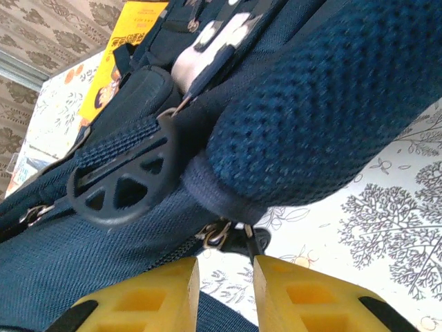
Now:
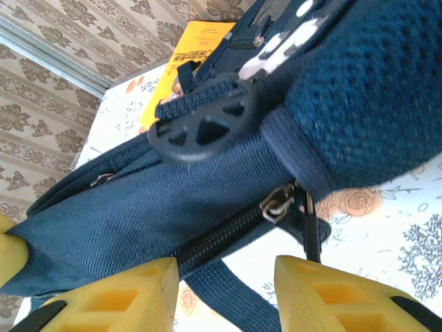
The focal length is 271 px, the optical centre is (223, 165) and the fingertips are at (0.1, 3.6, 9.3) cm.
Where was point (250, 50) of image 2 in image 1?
[185, 35]
